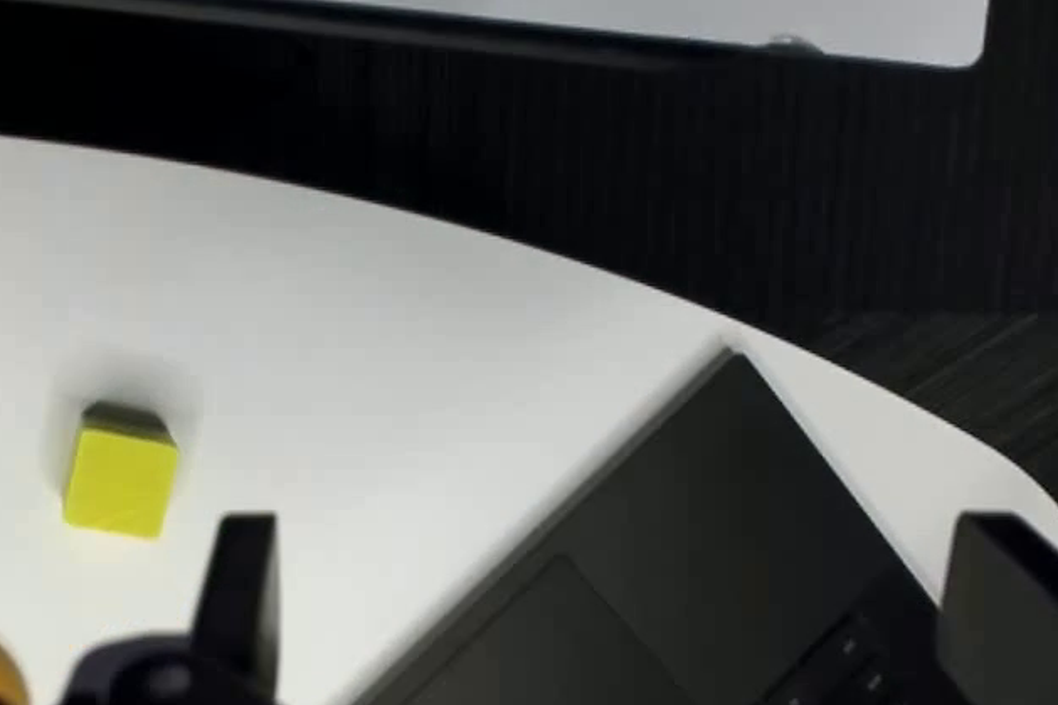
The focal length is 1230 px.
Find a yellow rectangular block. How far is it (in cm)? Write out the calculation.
Location: (121, 477)
Endpoints: (110, 531), (132, 419)
Apparent size = √((132 − 110)² + (531 − 419)²) = 114 px
Real size ≈ 3.6 cm
Distance = focal length × real size / apparent size = 1230 × 3.6 / 114 = 38.8 cm
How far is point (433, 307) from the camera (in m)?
0.425
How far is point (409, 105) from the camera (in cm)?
127.9
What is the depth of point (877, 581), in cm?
47.8
